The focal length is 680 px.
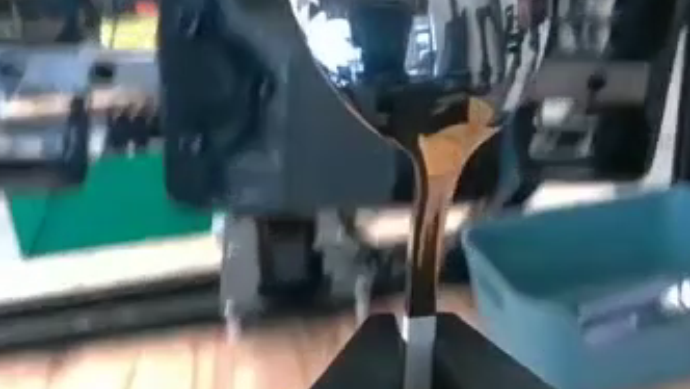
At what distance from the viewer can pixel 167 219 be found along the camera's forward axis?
4.708 feet

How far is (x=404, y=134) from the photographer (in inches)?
3.78

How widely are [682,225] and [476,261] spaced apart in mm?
187

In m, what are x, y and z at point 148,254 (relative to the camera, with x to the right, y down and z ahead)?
(-0.197, 0.061, 0.673)

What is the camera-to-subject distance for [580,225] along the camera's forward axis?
0.52 meters

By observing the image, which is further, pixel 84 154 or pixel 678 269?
pixel 678 269

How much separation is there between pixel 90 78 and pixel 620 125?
13.7 centimetres

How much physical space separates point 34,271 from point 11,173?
21.71 inches

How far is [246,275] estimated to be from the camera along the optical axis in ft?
1.92

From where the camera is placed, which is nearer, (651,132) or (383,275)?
(651,132)

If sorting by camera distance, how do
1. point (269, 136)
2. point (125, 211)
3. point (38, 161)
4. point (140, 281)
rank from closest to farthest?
1. point (269, 136)
2. point (38, 161)
3. point (140, 281)
4. point (125, 211)

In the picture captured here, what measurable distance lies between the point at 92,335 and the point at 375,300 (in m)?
0.24

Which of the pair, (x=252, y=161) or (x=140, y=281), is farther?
(x=140, y=281)

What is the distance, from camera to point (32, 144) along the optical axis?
166 millimetres

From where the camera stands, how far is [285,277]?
0.56 metres

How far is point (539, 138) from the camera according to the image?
185 mm

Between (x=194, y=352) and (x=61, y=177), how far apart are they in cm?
38.6

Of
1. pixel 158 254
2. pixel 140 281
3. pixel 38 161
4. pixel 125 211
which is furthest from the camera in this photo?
pixel 125 211

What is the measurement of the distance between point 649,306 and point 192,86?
0.45m

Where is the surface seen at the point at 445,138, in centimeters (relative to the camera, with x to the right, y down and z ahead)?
(1.4, -0.8, 9.6)

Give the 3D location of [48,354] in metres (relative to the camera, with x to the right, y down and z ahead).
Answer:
(-0.243, 0.131, 0.545)

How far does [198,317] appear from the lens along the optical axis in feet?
1.84

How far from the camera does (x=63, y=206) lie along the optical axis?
143.4cm
